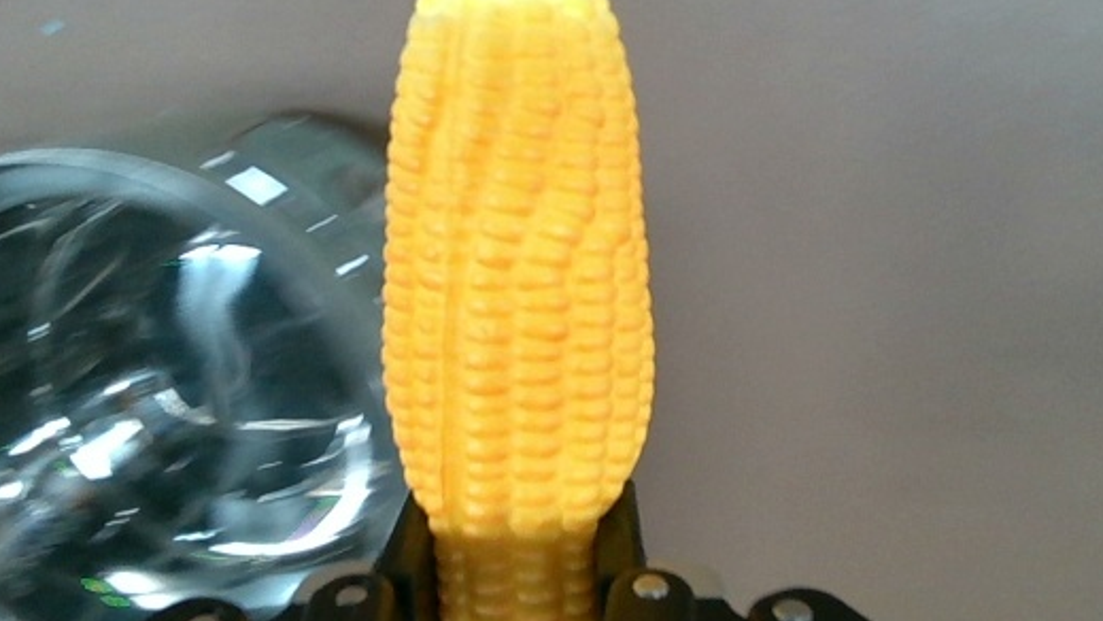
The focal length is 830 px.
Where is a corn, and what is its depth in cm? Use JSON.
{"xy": [517, 307], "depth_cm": 13.1}
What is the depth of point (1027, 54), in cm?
34.9
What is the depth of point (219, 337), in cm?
35.6
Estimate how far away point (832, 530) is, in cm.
40.9
